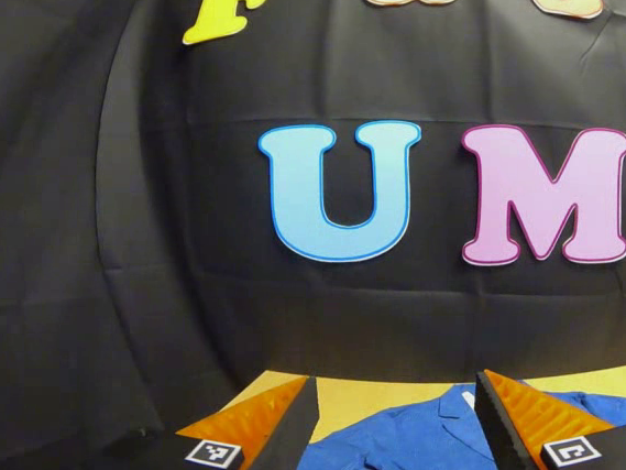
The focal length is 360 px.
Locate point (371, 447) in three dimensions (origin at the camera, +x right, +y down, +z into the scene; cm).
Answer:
(7.0, 38.3, 46.0)

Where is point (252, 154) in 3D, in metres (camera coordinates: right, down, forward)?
(-0.135, -0.191, 0.731)

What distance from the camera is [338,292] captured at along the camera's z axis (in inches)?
28.16

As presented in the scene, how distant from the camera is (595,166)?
541 mm

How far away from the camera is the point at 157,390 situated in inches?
32.12

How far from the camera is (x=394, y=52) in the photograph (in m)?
0.642

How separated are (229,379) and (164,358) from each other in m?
0.194

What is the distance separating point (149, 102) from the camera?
792 millimetres

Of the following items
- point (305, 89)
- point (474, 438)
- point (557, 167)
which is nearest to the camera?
point (474, 438)

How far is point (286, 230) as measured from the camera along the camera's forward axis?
0.724 metres

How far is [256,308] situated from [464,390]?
496 mm

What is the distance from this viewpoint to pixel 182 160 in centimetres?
77.7

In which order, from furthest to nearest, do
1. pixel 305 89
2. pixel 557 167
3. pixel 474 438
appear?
1. pixel 305 89
2. pixel 557 167
3. pixel 474 438

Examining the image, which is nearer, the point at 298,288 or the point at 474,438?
the point at 474,438

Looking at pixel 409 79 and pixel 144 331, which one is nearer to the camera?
pixel 409 79

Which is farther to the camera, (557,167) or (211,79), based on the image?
(211,79)

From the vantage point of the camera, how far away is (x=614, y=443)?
0.157ft

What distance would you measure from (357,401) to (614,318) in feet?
2.020

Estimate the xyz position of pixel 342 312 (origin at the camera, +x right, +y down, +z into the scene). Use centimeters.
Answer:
(5.8, 18.3, 72.0)

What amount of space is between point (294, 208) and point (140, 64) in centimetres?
64.9

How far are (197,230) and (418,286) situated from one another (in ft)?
1.671

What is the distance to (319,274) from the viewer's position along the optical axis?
0.721 meters

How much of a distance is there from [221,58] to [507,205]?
75.3 cm
